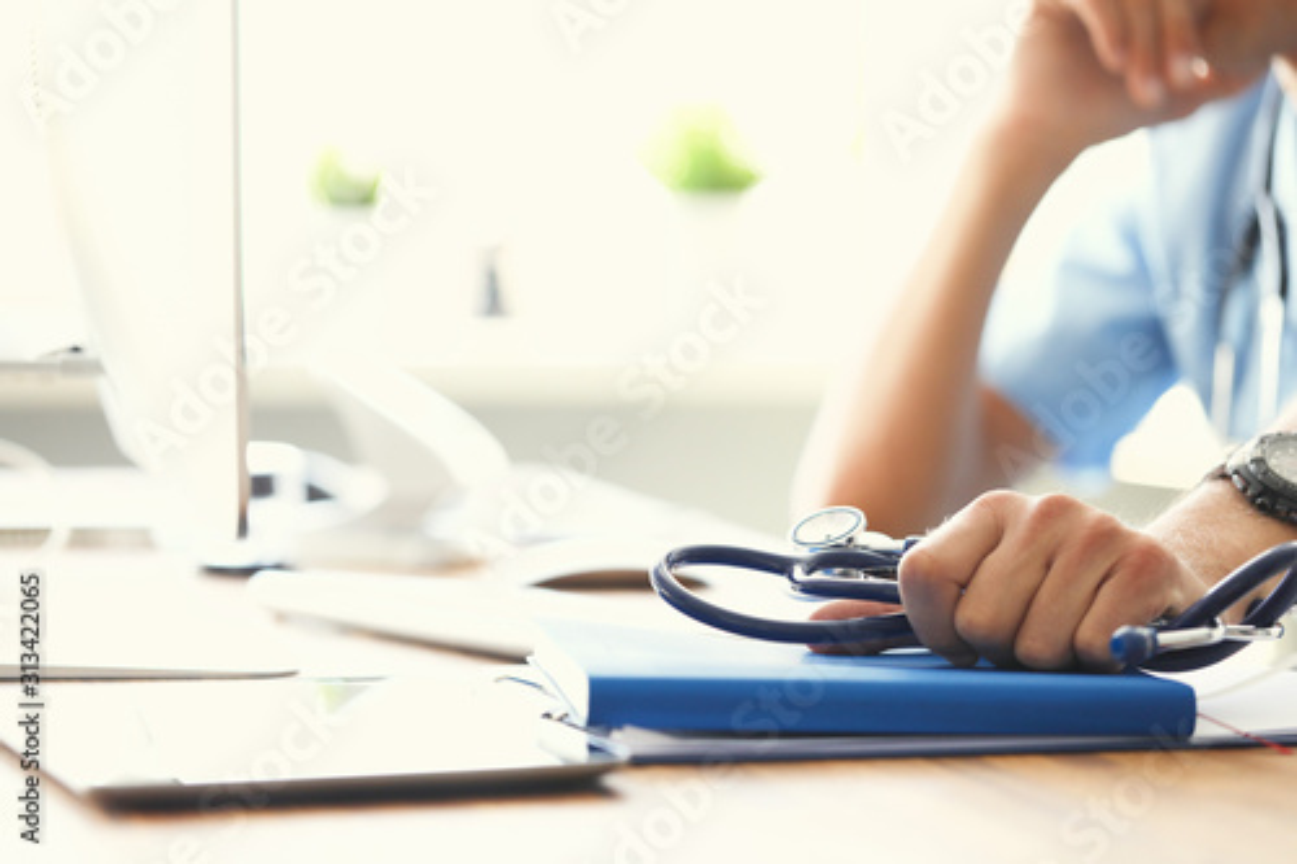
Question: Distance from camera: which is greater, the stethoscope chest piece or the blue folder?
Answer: That's the stethoscope chest piece.

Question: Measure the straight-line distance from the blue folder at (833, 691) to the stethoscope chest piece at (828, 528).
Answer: About 14.8 cm, straight-line.

